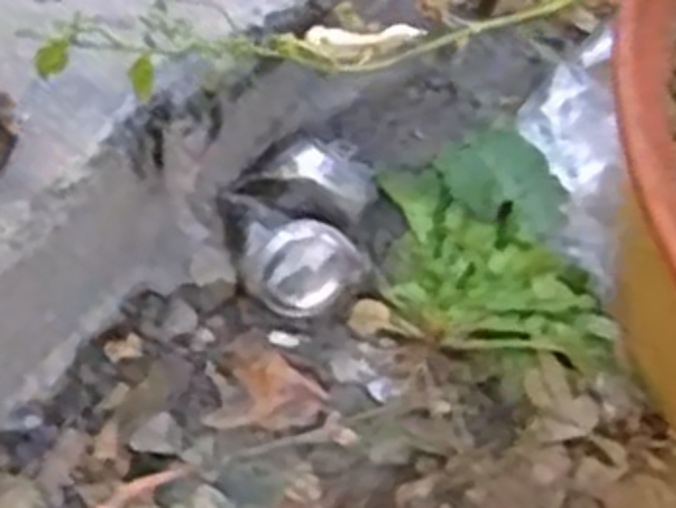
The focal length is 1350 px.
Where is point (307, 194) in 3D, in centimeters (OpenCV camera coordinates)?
(-1.7, -3.3, 74.4)

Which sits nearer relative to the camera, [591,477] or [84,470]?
[84,470]

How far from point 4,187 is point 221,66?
12.8cm

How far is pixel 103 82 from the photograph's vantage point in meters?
0.660

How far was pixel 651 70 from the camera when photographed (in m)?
0.613

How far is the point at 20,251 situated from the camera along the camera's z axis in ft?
2.006

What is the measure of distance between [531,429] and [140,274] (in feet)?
0.782

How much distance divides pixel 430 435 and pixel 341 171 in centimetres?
15.2

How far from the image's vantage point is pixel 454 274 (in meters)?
0.753

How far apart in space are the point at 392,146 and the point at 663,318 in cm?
20.3

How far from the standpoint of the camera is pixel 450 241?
0.755 meters

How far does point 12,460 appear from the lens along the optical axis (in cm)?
69.0

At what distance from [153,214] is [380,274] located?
0.137 m

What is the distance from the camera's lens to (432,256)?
29.99 inches

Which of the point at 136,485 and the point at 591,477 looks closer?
the point at 136,485

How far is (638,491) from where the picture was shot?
780 millimetres

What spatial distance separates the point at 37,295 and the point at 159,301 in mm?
120

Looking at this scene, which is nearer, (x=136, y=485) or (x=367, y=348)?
(x=136, y=485)

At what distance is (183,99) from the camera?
66.2 cm

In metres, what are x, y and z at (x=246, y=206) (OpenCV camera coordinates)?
(-0.051, -0.026, 0.746)

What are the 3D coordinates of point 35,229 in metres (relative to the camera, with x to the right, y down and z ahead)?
(-0.139, -0.011, 0.617)
